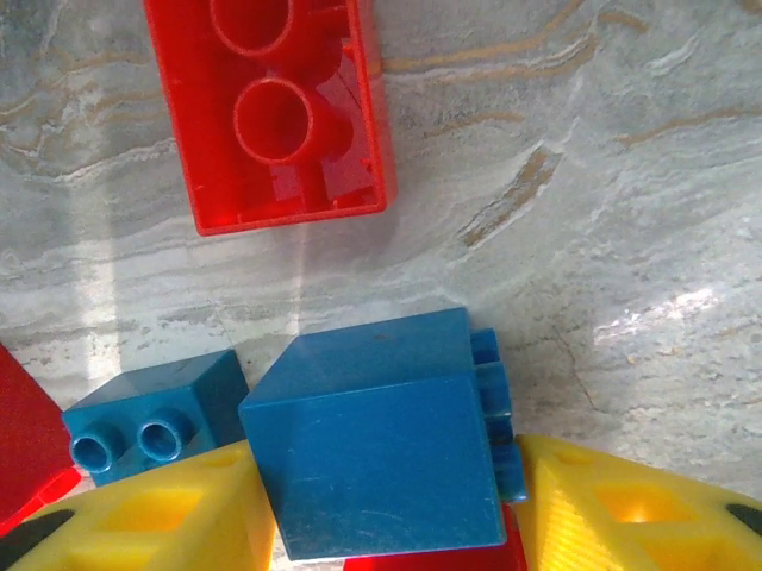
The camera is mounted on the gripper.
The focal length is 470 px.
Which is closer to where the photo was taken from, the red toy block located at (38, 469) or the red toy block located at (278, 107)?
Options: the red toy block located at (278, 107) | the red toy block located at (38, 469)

the red toy block located at (278, 107)

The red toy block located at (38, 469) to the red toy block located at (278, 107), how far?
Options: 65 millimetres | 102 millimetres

102 millimetres

